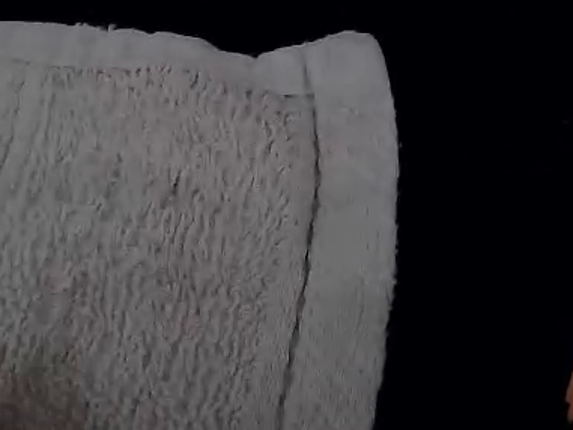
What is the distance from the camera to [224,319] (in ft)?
0.420

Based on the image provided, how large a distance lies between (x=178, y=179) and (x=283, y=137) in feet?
0.063

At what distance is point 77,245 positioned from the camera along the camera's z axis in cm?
13.3

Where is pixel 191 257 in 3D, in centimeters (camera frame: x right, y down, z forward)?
(-1.5, 0.7, 13.2)

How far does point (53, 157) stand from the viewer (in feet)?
0.462

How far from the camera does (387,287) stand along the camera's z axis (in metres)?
0.130

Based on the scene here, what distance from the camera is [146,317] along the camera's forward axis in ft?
0.420

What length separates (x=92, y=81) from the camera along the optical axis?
14.8 centimetres

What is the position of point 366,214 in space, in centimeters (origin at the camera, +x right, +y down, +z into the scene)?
(1.3, 0.0, 13.5)

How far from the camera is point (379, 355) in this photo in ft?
0.411

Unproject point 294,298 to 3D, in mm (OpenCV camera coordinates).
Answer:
(1, 13, 129)

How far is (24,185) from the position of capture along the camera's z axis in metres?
0.138

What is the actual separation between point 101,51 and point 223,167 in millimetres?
35

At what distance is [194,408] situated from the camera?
4.82 inches

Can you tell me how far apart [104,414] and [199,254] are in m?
0.030

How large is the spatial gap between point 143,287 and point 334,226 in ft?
0.105

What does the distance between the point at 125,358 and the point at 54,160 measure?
38mm
